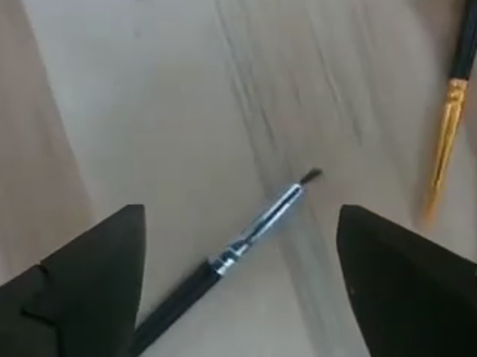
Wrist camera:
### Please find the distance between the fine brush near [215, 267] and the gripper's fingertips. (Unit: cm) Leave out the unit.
2

